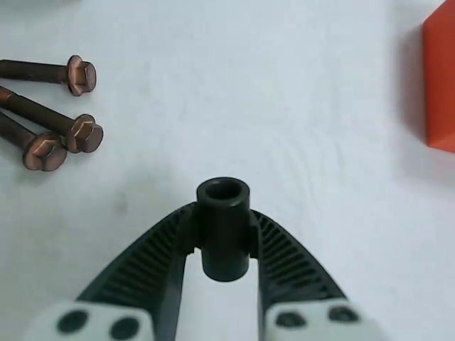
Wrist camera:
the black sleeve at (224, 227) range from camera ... 11.8 centimetres
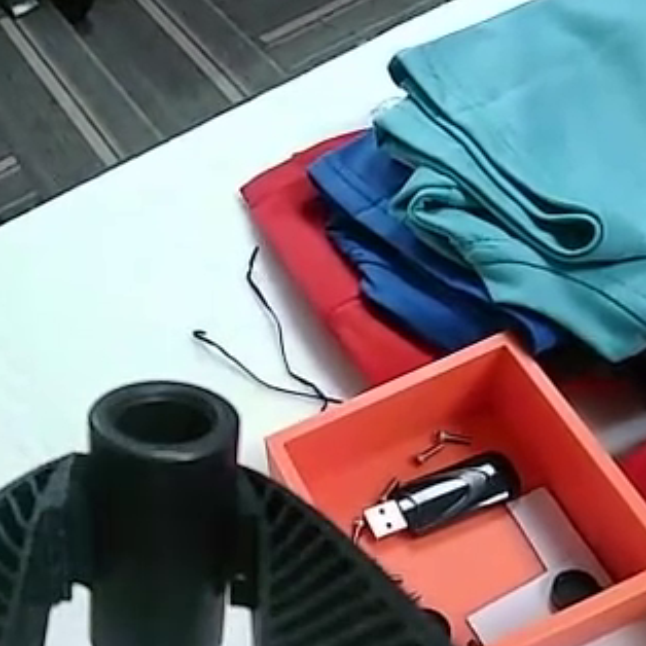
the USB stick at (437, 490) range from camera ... 34.2 centimetres
